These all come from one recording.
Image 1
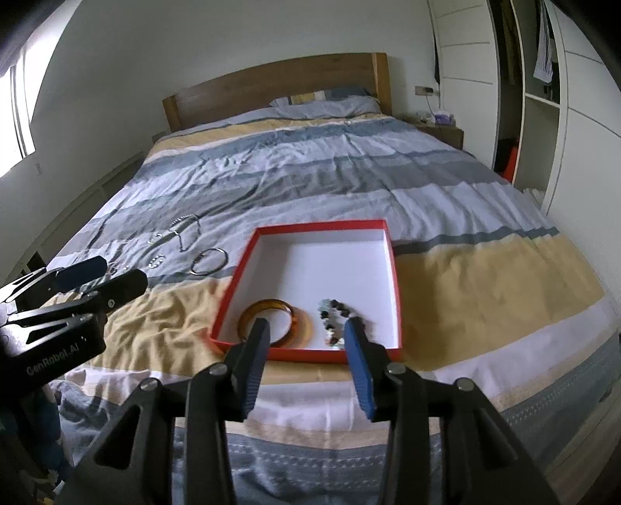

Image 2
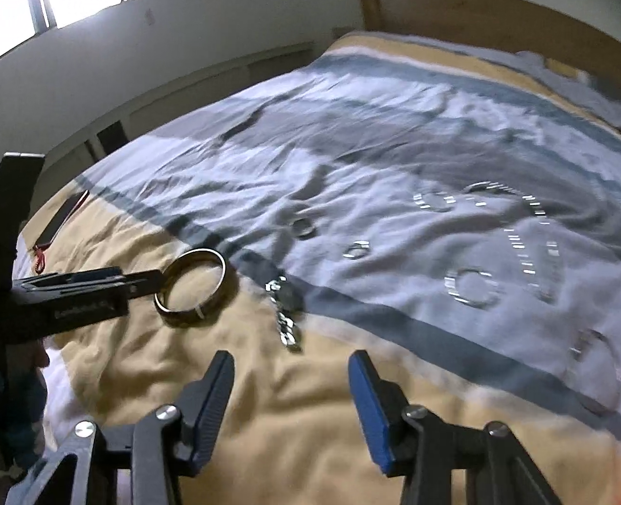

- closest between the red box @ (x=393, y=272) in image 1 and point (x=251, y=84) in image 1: the red box @ (x=393, y=272) in image 1
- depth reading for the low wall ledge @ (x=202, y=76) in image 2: 47 inches
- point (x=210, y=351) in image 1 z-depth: 10 inches
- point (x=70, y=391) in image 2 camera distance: 6 inches
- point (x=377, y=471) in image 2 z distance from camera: 4 inches
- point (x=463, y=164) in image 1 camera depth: 21 inches
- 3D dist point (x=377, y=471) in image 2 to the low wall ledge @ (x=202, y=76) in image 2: 63 inches
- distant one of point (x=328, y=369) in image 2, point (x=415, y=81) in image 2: point (x=415, y=81) in image 2
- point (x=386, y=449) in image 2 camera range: 2 inches
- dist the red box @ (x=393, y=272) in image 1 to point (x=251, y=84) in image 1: 73 inches
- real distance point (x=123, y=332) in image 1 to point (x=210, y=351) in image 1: 7 inches
